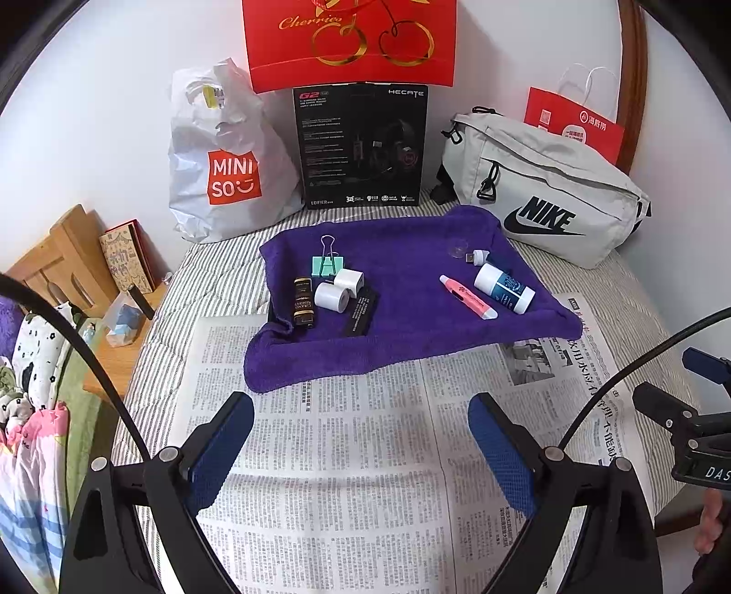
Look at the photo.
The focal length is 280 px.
- Which lies at a shorter distance from the camera: the grey Nike pouch at pixel (548, 205) or the black headset box at pixel (360, 146)? Tell me briefly.
- the grey Nike pouch
- Depth of the mint binder clip at pixel (327, 265) minus depth of the blue label at pixel (504, 289)? Answer in metres. Tell me briefly.
- By about 0.055 m.
- Of the pink tube at pixel (468, 297) and the newspaper at pixel (365, 457), which lies nearer to the camera? Tell me briefly.
- The newspaper.
